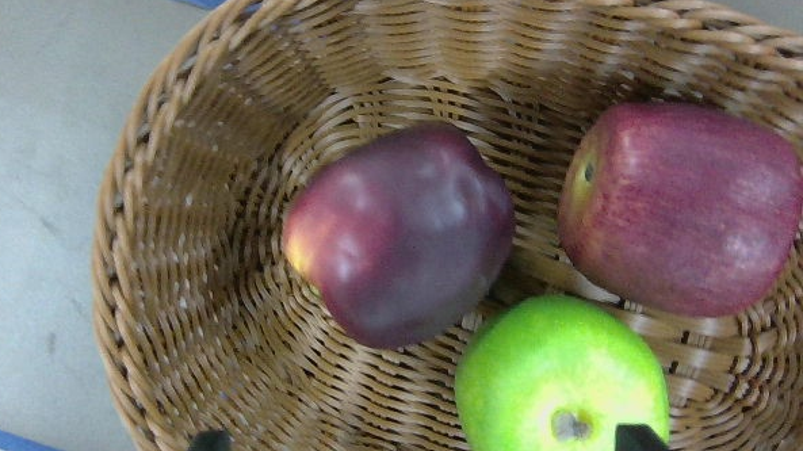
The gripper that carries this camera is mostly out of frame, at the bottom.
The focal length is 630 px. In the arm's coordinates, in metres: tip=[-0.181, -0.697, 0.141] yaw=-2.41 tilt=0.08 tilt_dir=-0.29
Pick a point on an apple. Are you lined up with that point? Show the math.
Apple: pixel (554, 373)
Going straight down, the gripper lands at: (411, 328)
Offset right in the image ≈ 0.050 m
Offset up in the image ≈ -0.002 m
Image right, in the arm's axes = (cos(yaw), sin(yaw)) = (cos(-2.41), sin(-2.41)) = (-0.744, -0.668)
Image up, in the arm's axes = (-sin(yaw), cos(yaw)) = (0.668, -0.744)
Move = offset right * image right + offset up * image up = 0.050 * (-0.744, -0.668) + (-0.002) * (0.668, -0.744) = (-0.039, -0.032) m
Target = tip + move = (-0.181, -0.697) + (-0.039, -0.032) = (-0.220, -0.729) m
Distance to move = sqrt((-0.039)^2 + (-0.032)^2) = 0.050 m
Lined up (within 0.02 m)? 0.050 >= 0.02, so no
